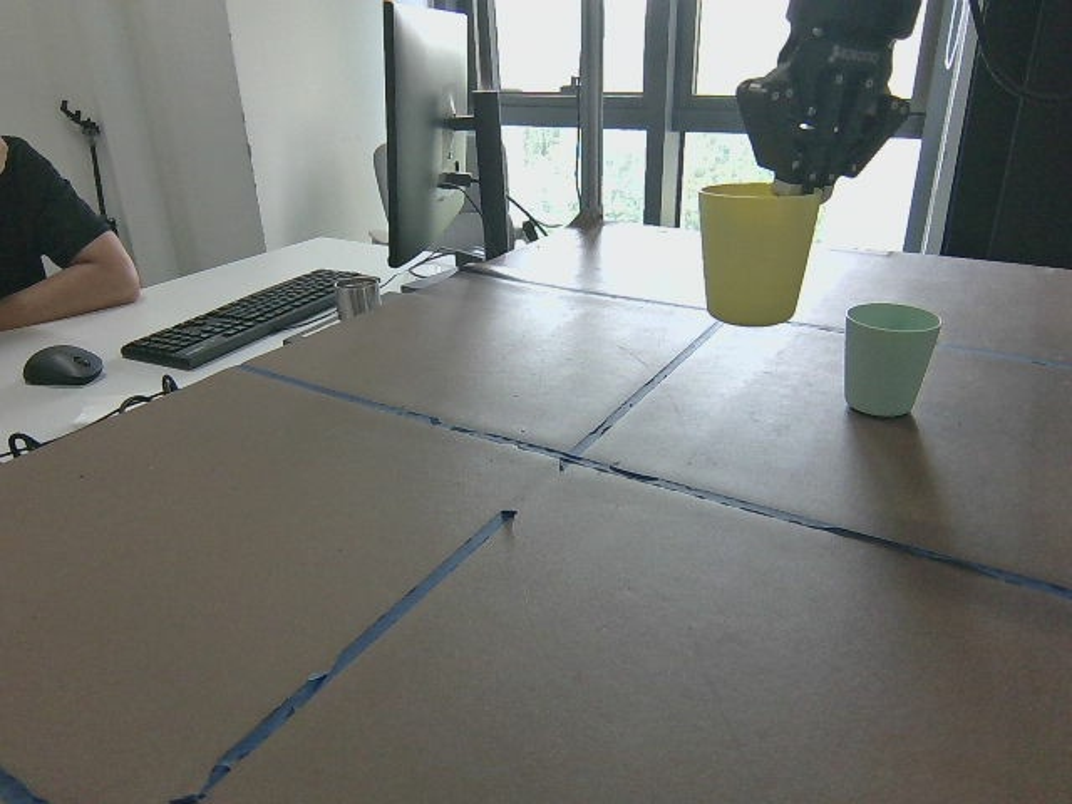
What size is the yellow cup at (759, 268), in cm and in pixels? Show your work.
True size ~ 9.4 cm
Edge pixels: (759, 185), (759, 325)
Apparent size = 325 - 185 = 140 px
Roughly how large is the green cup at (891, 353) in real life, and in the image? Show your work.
True size ~ 10.2 cm
Edge pixels: (889, 416), (894, 304)
Apparent size = sqrt((894 - 889)**2 + (416 - 304)**2) = 112 px
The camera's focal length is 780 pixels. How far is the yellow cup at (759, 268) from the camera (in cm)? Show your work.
Distance from the camera = focal length * true size / apparent size = 780 * 9.4 / 140 = 52.4 cm
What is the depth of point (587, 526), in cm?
53.2
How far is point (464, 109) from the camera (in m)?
1.189
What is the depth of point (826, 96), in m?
0.462
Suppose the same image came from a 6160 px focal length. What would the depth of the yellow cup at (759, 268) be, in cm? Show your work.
Distance from the camera = focal length * true size / apparent size = 6160 * 9.4 / 140 = 413.6 cm
